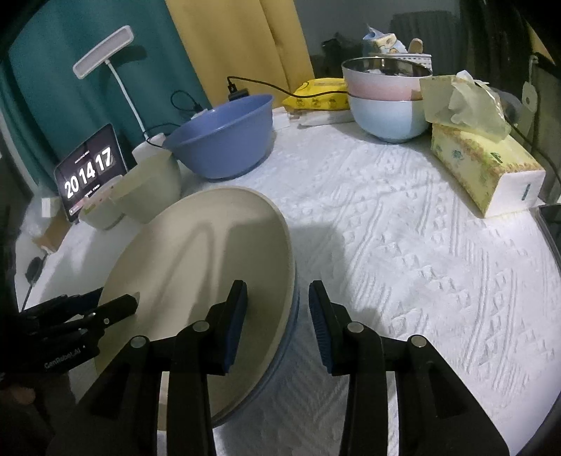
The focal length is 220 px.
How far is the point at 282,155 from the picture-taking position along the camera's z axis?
28.9 cm

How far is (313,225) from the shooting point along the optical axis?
0.182 metres

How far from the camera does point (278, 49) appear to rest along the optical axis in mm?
301

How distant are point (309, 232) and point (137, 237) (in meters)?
0.168

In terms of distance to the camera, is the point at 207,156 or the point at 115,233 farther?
the point at 115,233

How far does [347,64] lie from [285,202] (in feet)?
0.670

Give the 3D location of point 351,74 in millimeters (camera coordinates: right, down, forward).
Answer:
(83, -174, 188)

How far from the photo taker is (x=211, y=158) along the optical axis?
23.3cm

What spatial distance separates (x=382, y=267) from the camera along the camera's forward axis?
0.135 metres

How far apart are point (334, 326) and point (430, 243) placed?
0.359ft

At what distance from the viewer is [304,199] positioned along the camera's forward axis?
0.210 metres

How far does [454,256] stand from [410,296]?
0.049m

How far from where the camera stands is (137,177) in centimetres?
29.1

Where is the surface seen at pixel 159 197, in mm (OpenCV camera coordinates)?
(-151, -40, 245)

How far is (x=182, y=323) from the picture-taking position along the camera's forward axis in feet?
0.463

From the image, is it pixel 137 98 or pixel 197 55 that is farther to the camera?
pixel 137 98

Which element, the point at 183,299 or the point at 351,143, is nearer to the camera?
the point at 183,299
